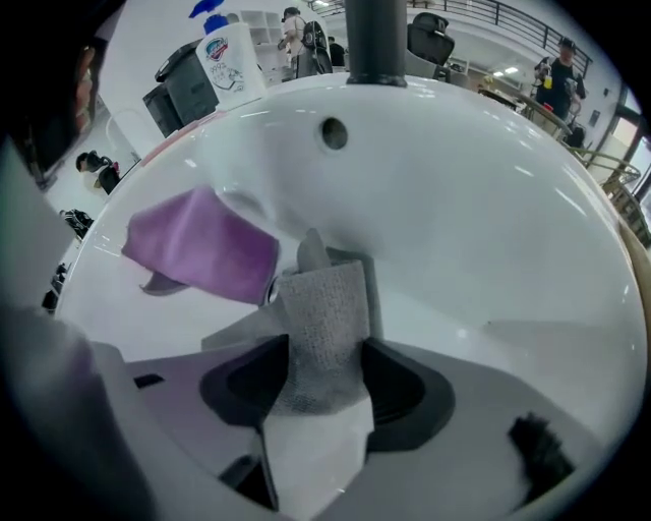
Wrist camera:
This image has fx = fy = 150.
[request] For this image, determine the depth of the surface at (192, 221). Write numbers in words.
[reply] Fourteen centimetres.
[request] Say how far the purple towel located at (198, 244) is from the surface at (238, 281). Write numbers in words.
[reply] Seven centimetres.
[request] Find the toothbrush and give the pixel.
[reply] Not in the image.
[request] Let me know the depth of the surface at (306, 360). Write numbers in words.
[reply] Eight centimetres.
